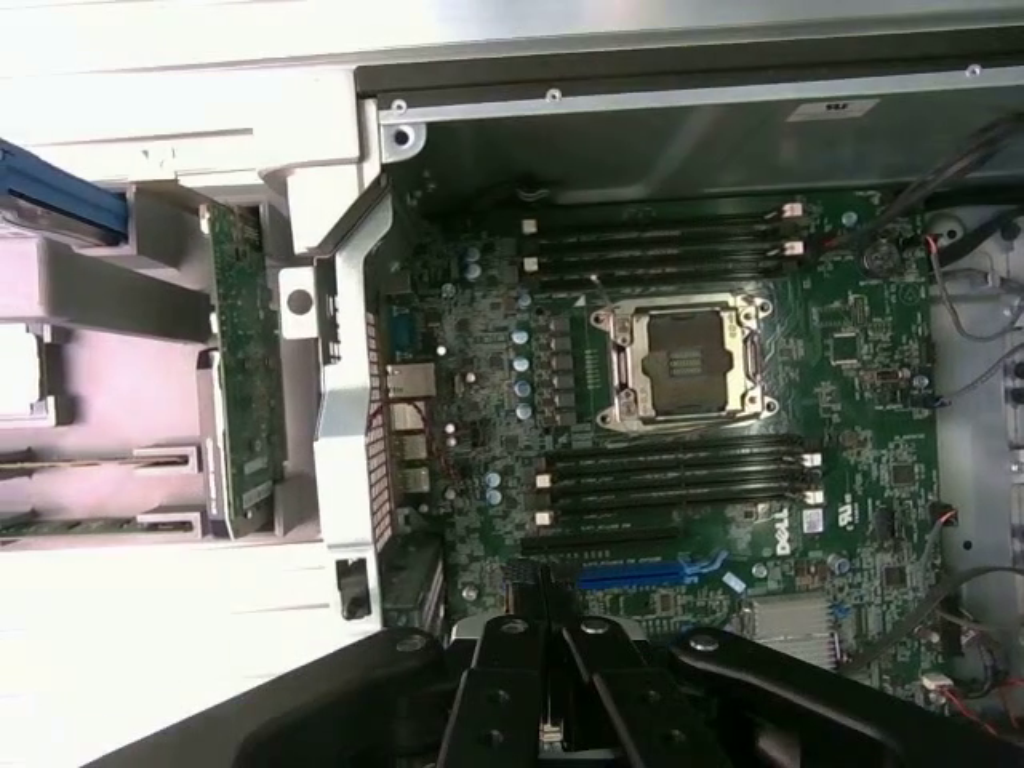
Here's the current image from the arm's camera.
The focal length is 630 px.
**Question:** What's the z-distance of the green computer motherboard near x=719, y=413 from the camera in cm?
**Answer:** 35

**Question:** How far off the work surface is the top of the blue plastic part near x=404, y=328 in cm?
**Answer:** 2

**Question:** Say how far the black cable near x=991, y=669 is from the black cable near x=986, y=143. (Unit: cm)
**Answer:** 29

